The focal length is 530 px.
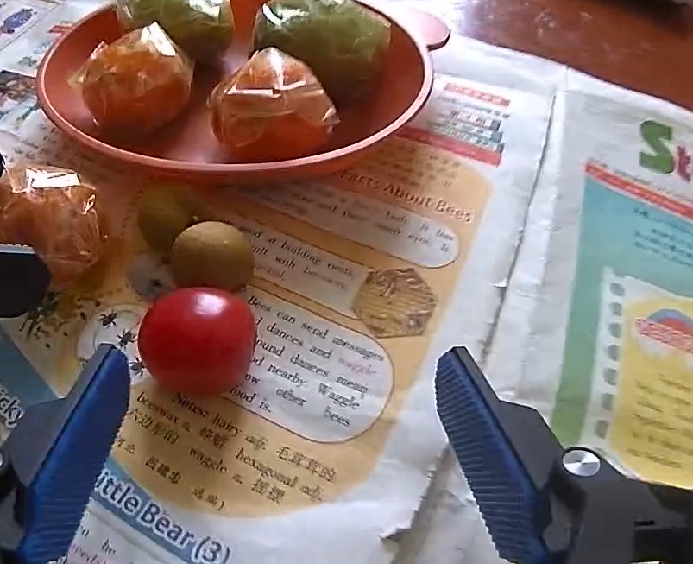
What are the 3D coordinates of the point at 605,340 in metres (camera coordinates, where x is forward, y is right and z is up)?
(0.153, 0.082, -0.020)

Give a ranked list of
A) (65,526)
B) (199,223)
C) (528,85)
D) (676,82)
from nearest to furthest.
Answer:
(65,526) → (199,223) → (528,85) → (676,82)

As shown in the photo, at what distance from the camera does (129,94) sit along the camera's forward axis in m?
0.164

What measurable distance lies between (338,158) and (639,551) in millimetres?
126

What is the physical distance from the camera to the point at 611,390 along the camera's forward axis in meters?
0.143

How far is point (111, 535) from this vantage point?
0.111m

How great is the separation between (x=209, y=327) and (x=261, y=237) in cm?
5.2

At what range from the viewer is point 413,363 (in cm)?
14.5

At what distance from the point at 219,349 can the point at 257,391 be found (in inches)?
0.88

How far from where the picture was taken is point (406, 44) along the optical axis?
197 mm

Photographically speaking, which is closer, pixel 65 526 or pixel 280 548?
pixel 65 526

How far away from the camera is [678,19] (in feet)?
1.006

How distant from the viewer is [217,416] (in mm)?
133

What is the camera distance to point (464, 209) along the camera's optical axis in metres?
0.179

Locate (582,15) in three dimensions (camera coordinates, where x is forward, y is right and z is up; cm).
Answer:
(28.5, 15.7, 16.4)

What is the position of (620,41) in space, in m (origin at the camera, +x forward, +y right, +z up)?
(0.271, 0.174, 0.141)

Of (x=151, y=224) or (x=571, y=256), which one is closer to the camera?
(x=151, y=224)

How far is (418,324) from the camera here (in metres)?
0.153

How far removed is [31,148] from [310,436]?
161mm

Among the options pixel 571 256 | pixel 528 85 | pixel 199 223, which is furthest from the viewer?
pixel 528 85

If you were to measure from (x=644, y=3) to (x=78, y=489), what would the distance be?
43.5 centimetres

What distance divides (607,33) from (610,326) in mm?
217

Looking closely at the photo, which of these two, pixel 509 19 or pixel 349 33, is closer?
pixel 349 33
